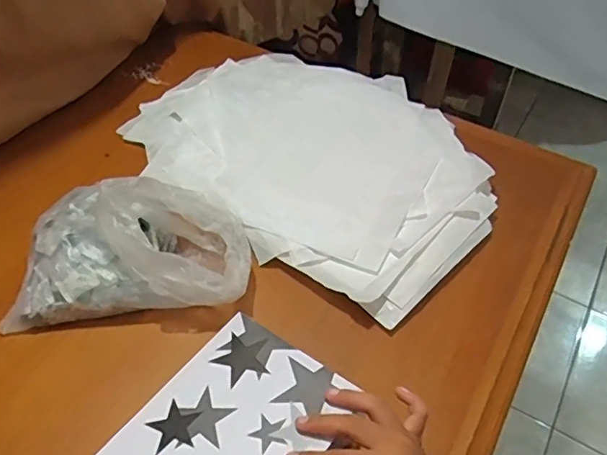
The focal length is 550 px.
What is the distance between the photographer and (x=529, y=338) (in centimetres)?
62.8

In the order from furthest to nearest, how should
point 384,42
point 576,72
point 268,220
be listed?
1. point 384,42
2. point 576,72
3. point 268,220

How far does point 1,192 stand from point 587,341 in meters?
1.432

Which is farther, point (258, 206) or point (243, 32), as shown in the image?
point (243, 32)

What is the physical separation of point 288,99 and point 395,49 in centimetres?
101.4

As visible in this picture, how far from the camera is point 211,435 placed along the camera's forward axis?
1.422 feet

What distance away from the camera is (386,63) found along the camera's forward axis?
71.89 inches

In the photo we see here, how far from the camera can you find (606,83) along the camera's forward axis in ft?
3.518

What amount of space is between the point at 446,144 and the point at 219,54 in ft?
1.444

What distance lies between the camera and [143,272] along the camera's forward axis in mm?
580

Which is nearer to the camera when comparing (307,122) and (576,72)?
(307,122)

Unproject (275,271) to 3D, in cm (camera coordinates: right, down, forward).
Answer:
(-3.4, 5.3, 65.6)

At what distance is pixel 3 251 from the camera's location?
70.5 cm

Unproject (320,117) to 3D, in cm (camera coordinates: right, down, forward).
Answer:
(2.6, -16.5, 81.9)

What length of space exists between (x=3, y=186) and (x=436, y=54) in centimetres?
129.3

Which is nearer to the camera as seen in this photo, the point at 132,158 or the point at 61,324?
the point at 61,324

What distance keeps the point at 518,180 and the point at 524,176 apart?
0.049 feet

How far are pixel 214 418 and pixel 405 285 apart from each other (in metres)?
0.290

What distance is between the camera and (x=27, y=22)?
2.419 ft

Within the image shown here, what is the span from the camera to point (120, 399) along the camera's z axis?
0.569 metres

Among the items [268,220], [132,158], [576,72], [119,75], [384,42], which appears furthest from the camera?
[384,42]

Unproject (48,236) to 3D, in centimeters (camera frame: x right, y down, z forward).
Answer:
(-28.9, 1.0, 61.8)

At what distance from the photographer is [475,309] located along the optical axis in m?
0.644
